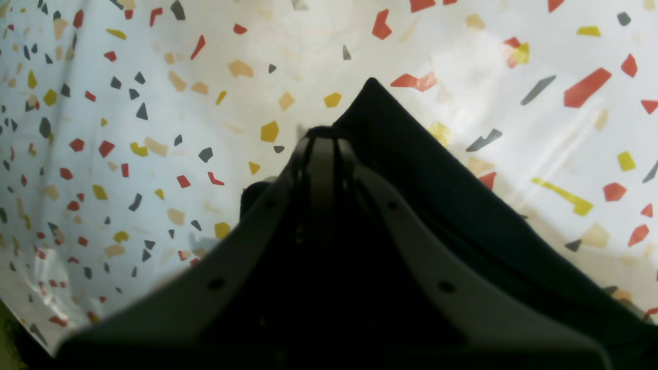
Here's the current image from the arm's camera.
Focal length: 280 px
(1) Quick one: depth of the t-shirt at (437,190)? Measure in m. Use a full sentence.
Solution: From the viewpoint of this photo, the t-shirt at (437,190) is 0.138 m away.
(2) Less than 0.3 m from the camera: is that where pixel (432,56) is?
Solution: yes
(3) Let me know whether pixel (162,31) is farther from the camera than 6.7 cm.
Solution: yes
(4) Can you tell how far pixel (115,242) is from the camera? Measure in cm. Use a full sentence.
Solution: In this image, the depth of pixel (115,242) is roughly 20.4 cm.
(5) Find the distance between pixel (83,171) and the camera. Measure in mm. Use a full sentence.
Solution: Looking through the camera, pixel (83,171) is about 199 mm away.
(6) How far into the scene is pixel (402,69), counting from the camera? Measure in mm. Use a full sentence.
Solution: From where the picture was taken, pixel (402,69) is about 138 mm away.
